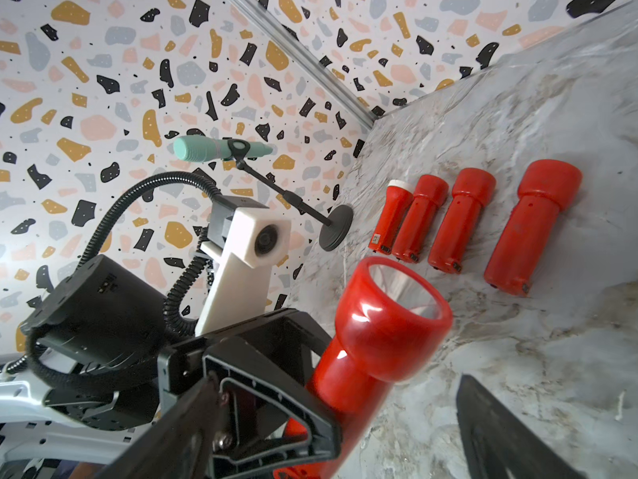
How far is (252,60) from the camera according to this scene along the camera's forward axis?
69.9 centimetres

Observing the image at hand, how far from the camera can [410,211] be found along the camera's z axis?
384 mm

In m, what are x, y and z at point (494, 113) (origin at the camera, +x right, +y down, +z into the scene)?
(0.263, -0.175, 0.383)

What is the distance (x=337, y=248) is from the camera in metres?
0.609

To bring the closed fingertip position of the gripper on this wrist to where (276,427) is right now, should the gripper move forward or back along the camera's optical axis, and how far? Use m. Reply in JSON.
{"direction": "forward", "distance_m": 0.083}

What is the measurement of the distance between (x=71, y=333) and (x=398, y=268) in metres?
0.201

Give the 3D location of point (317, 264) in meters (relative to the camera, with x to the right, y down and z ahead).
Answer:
(-0.002, 0.057, 0.663)

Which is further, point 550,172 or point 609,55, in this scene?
point 609,55

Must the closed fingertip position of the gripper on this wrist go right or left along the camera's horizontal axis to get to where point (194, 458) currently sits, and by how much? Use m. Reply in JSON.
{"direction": "left", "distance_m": 0.045}

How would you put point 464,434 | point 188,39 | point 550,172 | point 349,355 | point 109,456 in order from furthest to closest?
1. point 188,39
2. point 109,456
3. point 550,172
4. point 349,355
5. point 464,434

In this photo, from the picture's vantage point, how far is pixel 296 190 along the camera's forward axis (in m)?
0.782

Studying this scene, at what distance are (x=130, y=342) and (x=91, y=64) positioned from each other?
682 mm

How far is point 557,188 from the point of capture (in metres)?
0.228

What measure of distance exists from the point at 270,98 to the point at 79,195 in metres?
0.485

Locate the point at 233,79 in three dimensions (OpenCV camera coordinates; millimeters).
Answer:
(-213, -377, 692)

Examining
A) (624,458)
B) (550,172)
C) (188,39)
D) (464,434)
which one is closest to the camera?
(464,434)

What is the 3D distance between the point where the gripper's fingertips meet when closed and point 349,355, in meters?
0.018

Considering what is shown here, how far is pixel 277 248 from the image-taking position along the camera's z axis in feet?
0.574

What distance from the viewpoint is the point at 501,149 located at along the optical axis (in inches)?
13.48

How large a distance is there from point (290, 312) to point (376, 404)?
0.096 m

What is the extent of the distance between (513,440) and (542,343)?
21.4cm

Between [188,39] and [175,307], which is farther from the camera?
[188,39]

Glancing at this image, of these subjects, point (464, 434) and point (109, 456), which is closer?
point (464, 434)

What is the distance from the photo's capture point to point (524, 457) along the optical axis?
59mm

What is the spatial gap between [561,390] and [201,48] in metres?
0.850

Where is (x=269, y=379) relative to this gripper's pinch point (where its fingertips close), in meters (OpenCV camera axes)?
(-0.031, 0.013, 0.037)

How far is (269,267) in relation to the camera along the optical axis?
0.616 ft
